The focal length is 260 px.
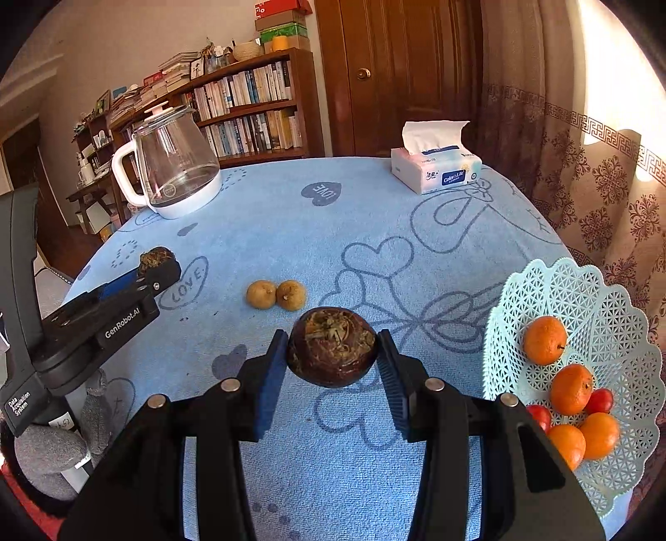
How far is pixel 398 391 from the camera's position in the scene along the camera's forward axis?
0.254ft

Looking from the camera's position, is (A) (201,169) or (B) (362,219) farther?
(A) (201,169)

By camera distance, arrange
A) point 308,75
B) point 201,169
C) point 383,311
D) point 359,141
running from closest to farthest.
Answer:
point 383,311 < point 201,169 < point 308,75 < point 359,141

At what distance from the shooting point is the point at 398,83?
977mm

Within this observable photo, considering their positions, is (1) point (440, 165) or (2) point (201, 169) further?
(2) point (201, 169)

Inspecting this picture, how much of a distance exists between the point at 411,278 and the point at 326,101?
1.283 metres

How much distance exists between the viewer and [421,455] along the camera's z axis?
5.02 inches

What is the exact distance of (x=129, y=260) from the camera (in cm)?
30.7

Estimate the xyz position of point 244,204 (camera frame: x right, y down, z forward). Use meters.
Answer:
(-0.134, -0.107, 0.375)

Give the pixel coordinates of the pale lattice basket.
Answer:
(624,333)

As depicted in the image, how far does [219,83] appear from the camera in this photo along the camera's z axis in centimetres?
98.8

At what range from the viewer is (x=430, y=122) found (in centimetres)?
31.6

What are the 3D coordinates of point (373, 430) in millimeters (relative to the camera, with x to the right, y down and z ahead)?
(28, 105, 145)

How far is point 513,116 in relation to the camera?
612 mm

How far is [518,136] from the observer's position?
2.120ft

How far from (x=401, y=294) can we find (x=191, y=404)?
19.2 cm

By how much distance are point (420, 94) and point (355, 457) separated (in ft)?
4.543

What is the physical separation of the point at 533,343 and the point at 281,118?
128.0 centimetres
